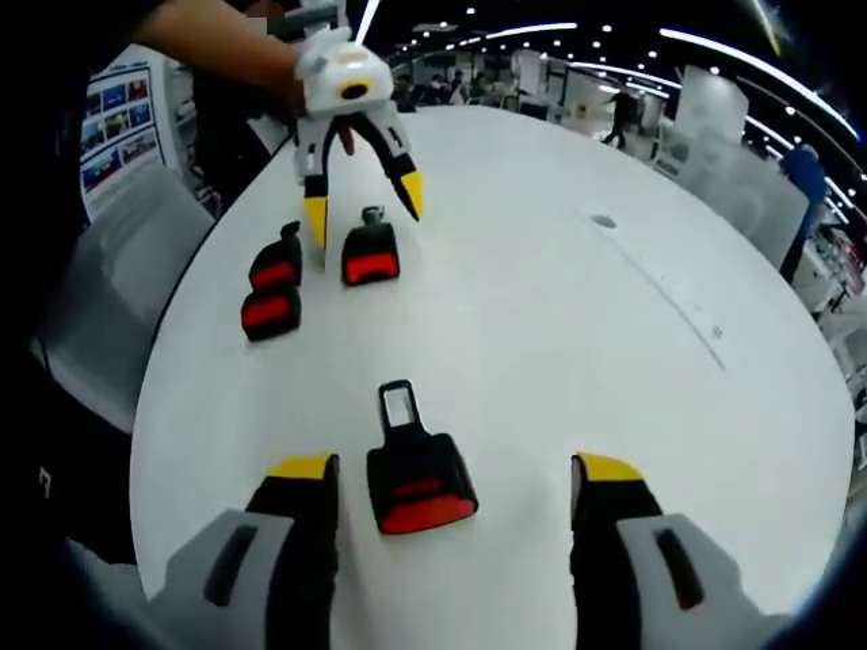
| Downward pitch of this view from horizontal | 49° |
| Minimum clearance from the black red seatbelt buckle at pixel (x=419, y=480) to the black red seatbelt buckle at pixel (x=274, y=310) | 9 centimeters |
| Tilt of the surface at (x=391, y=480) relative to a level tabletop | 9° |
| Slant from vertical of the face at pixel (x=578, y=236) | 90° |
